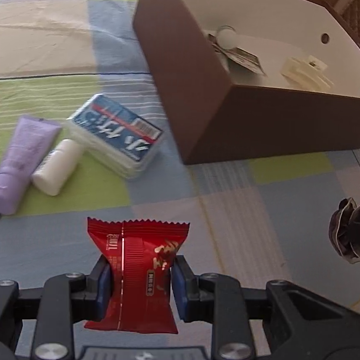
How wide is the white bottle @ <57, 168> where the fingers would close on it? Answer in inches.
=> Approx. 1.1 inches.
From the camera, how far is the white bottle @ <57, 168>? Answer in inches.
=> Approx. 10.3 inches.
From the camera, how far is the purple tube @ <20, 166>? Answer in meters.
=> Approx. 0.254 meters.
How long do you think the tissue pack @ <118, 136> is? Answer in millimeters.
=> Approx. 87 millimeters.
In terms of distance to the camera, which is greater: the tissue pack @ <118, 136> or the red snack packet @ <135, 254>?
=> The tissue pack.
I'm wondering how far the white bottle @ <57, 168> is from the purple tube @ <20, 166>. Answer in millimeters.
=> Approx. 33 millimeters.
